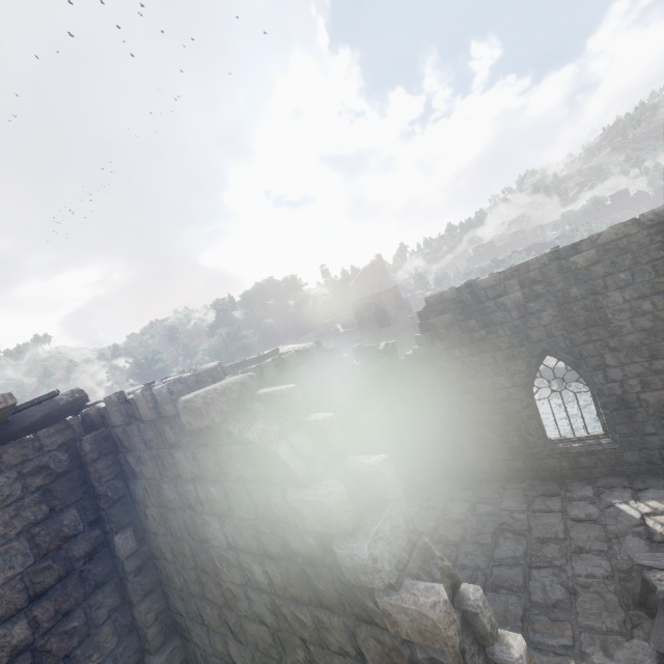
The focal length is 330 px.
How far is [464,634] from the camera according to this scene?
2650mm

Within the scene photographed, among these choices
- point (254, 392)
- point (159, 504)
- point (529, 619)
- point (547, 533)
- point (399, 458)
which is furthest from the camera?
point (399, 458)

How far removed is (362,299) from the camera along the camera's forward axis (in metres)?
39.4

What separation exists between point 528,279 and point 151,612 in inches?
449

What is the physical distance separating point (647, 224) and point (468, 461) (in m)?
8.72

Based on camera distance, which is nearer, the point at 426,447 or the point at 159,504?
the point at 159,504

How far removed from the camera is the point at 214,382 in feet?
13.5

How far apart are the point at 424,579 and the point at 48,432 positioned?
212 inches

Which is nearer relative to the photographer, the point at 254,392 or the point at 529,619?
the point at 254,392

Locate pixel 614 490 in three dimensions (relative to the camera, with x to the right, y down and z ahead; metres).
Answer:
(7.89, 4.42, 9.27)

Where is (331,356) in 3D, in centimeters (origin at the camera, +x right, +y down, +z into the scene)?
(-2, 80, 1084)

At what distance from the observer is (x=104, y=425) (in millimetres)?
5164

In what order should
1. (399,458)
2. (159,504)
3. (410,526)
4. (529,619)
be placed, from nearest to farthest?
(410,526) → (159,504) → (529,619) → (399,458)

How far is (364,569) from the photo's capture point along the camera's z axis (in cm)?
258

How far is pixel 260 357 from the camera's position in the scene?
1642 centimetres

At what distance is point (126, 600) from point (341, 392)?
6.91 metres

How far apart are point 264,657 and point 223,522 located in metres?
1.61

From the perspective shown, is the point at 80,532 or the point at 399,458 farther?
the point at 399,458

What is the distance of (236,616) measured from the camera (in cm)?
397

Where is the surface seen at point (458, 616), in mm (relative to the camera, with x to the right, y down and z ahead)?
(1023, 2310, 2693)

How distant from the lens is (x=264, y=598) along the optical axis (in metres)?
3.58

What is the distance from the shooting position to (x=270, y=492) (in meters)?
3.15

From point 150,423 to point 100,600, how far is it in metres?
2.86
